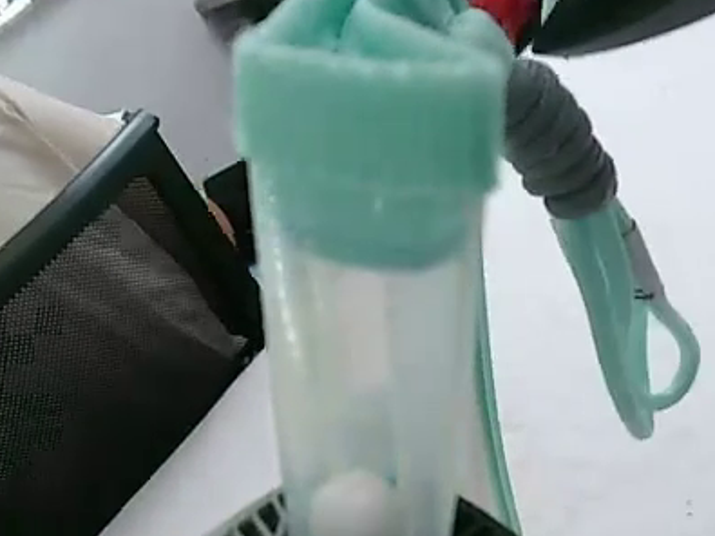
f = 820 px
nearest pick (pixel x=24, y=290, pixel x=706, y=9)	pixel x=706, y=9
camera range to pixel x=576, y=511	362 mm
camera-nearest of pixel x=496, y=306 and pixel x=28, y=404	pixel x=496, y=306
